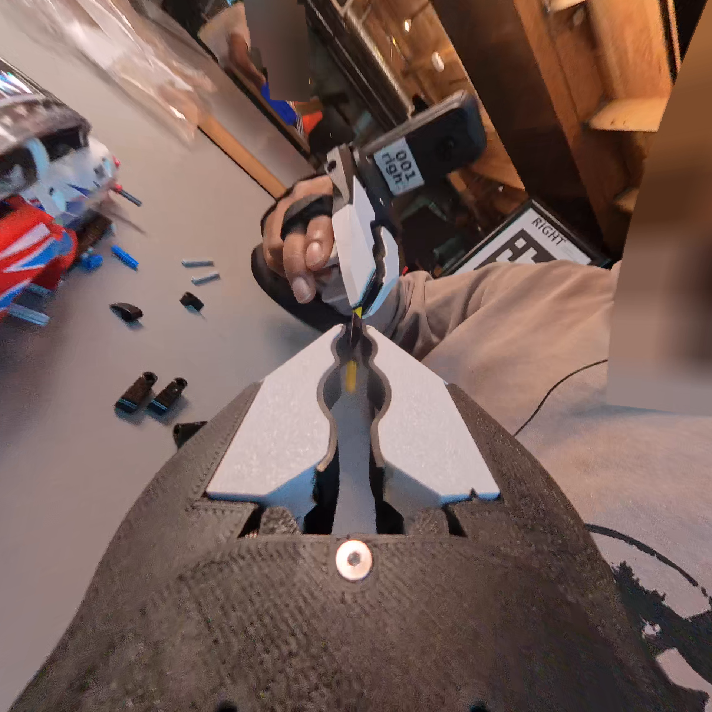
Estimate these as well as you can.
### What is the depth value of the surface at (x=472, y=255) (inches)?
32.3 in

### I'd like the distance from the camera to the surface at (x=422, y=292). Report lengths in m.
0.446 m

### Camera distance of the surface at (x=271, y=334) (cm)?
28.2 cm

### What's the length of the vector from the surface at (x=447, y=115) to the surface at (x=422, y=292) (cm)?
25.4 cm

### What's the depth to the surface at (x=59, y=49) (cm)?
33.5 cm

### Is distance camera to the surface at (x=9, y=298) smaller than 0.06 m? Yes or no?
No

